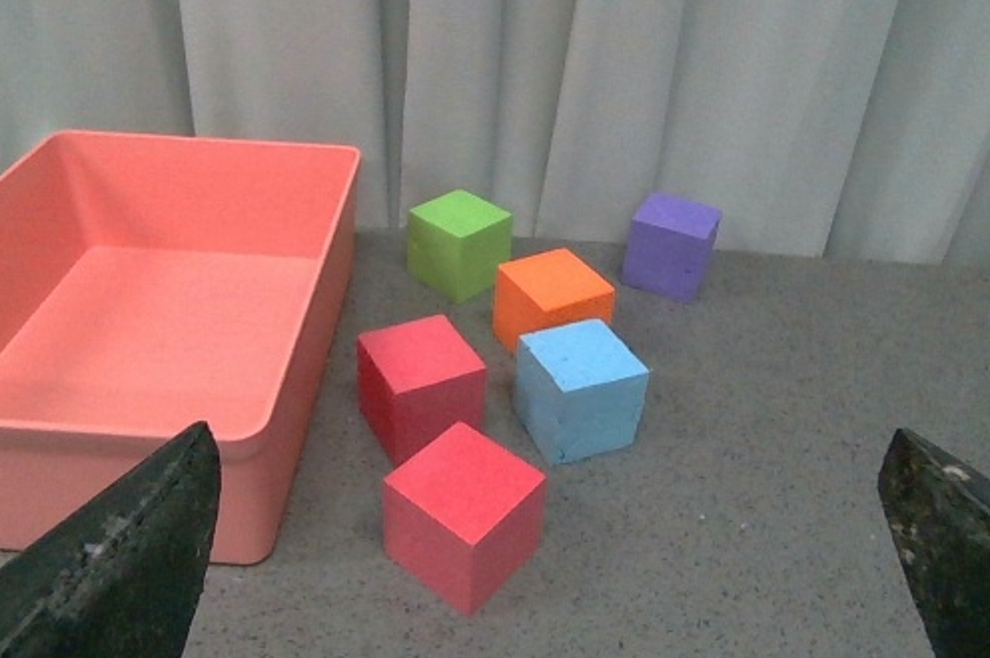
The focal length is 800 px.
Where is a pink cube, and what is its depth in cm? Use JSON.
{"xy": [462, 501], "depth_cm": 38.6}
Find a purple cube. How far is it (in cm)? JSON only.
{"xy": [671, 232], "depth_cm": 63.2}
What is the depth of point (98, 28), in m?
0.638
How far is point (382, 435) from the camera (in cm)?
49.2
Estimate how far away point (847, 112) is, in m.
0.658
